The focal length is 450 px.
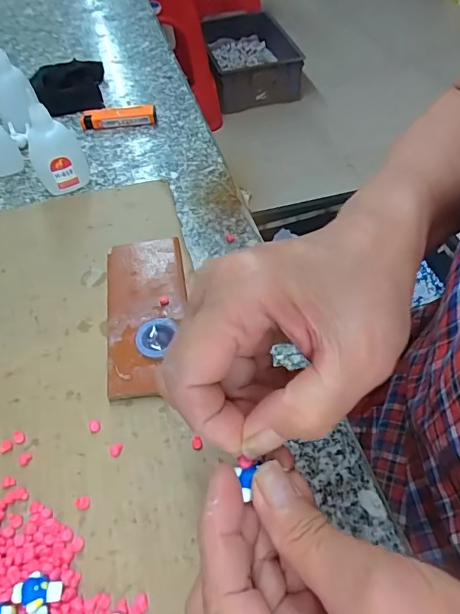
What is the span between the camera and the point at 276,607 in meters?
0.16

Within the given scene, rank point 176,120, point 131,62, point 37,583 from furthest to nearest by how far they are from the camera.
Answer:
point 131,62 > point 176,120 > point 37,583

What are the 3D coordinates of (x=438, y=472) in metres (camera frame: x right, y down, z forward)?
(0.108, 0.086, 0.231)

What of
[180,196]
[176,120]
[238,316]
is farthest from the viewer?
[176,120]

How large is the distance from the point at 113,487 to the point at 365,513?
5.56 inches

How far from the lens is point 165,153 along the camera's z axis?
0.45m

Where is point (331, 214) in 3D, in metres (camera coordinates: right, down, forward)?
(0.239, -0.217, 1.053)

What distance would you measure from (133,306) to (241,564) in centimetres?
20.8

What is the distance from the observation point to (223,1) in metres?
2.24

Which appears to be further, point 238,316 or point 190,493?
point 190,493

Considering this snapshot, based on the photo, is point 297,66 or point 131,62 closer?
point 131,62

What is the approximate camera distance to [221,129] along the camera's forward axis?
182.0 centimetres

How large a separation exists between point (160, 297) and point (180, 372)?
0.564ft

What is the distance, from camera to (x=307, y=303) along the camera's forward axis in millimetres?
157

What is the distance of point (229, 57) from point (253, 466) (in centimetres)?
221.3

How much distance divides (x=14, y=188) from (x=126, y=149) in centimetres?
11.7

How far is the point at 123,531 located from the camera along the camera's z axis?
9.54 inches

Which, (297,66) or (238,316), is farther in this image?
(297,66)

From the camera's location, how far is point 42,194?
0.42 meters

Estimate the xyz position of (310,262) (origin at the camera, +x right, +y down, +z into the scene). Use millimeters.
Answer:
(29, -16, 162)

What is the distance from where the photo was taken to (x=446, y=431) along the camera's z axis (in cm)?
18.8

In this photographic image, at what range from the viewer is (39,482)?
259 millimetres

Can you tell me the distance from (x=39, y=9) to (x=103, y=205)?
511mm
